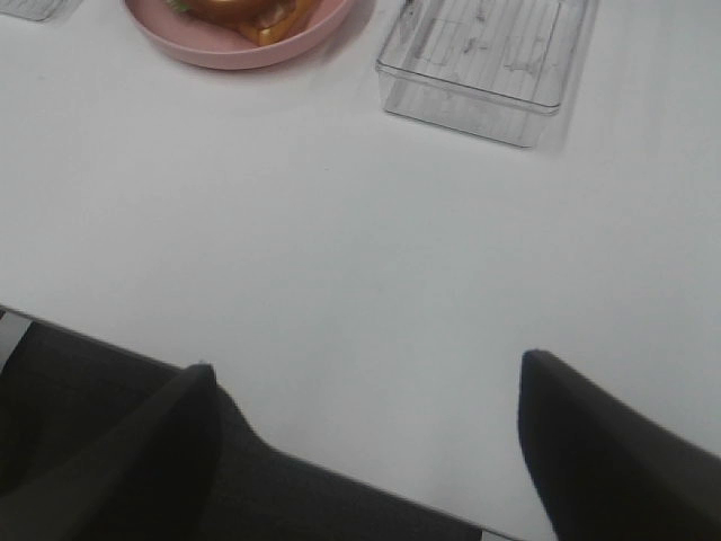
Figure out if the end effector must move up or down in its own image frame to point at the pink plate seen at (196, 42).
up
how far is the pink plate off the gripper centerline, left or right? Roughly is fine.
13 cm to the left
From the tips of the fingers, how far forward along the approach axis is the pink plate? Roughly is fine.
approx. 39 cm
